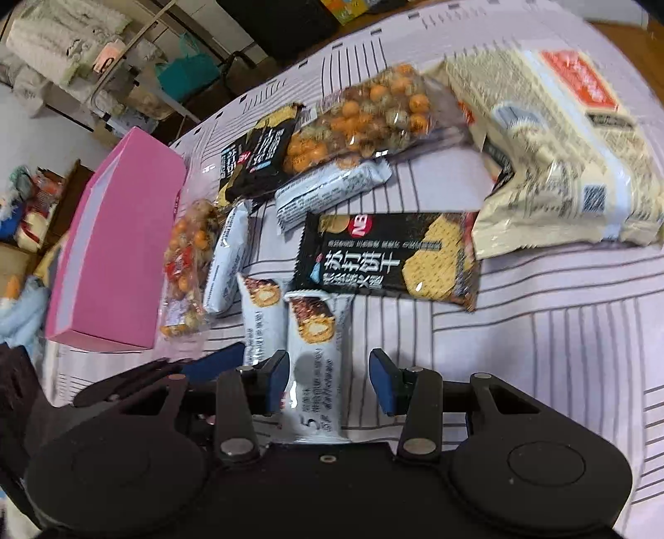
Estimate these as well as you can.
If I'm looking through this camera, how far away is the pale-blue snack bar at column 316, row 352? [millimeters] 180 millimeters
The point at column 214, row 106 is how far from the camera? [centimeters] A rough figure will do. 127 centimeters
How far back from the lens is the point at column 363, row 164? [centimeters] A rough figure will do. 21 centimeters
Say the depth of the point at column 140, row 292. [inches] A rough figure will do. 13 inches
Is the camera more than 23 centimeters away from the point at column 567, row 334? nope
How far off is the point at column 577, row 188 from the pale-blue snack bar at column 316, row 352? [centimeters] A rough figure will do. 16 centimeters
